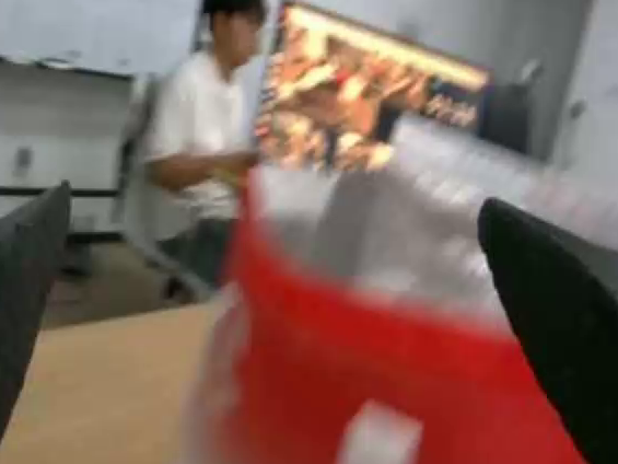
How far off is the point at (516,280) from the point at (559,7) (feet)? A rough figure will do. 18 feet.
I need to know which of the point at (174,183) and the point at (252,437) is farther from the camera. The point at (174,183).
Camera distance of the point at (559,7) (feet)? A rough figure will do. 17 feet.
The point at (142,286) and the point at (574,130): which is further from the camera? The point at (574,130).
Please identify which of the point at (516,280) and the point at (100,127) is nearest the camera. The point at (516,280).
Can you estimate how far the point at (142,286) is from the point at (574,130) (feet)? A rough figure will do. 12 feet.
